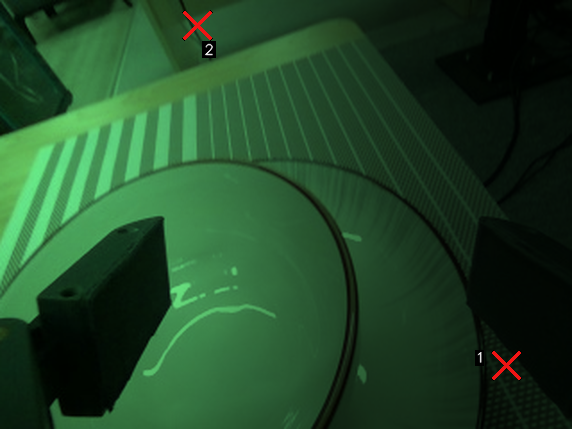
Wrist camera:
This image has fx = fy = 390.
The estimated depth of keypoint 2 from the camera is 83.3 inches.
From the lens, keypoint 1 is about 5.7 inches away.
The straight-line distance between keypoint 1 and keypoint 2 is 91.5 inches.
